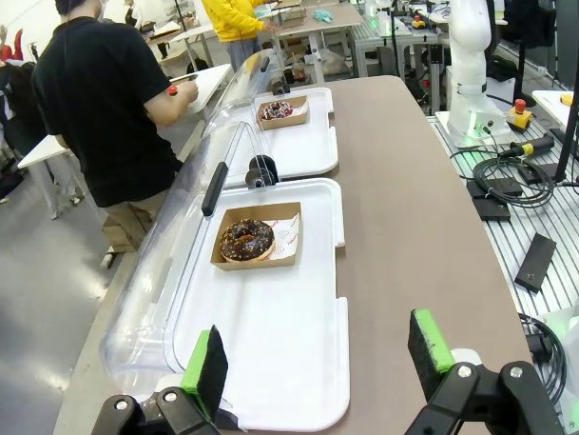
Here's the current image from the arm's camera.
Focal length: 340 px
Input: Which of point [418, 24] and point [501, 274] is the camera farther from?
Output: point [418, 24]
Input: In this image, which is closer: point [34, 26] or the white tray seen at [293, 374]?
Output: the white tray seen at [293, 374]
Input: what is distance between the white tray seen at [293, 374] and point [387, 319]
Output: approx. 14.8cm
